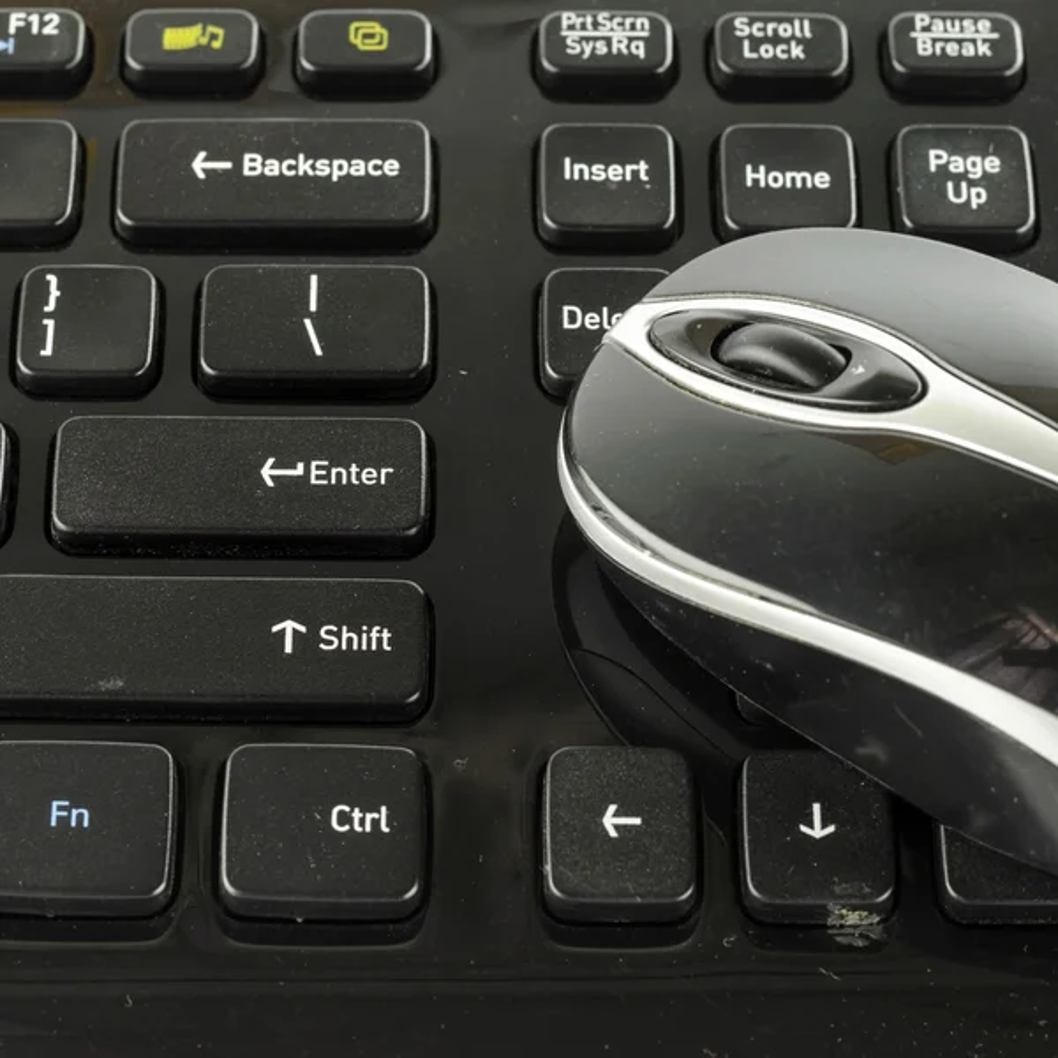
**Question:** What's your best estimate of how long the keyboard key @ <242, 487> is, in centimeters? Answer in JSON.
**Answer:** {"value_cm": 3.8}

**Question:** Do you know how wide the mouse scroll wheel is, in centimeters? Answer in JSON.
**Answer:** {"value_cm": 0.6}

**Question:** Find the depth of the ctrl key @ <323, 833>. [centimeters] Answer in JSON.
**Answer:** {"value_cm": 21.9}

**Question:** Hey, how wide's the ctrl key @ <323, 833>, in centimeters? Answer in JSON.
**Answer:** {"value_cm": 1.9}

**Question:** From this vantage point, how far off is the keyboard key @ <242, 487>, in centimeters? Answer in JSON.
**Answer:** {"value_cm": 23.2}

